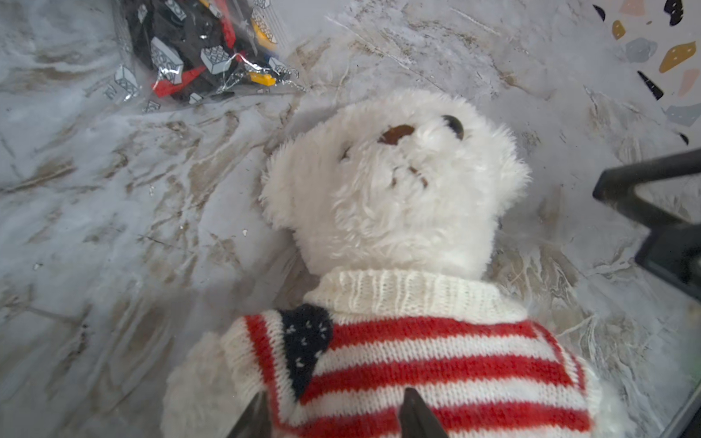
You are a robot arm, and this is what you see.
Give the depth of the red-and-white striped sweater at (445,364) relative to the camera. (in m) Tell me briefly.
Close to 0.110 m.
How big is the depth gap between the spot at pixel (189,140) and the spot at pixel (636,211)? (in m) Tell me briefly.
0.032 m farther.
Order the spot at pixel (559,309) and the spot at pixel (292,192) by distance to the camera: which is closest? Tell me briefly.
The spot at pixel (292,192) is nearer.
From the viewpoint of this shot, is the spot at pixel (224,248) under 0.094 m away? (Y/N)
N
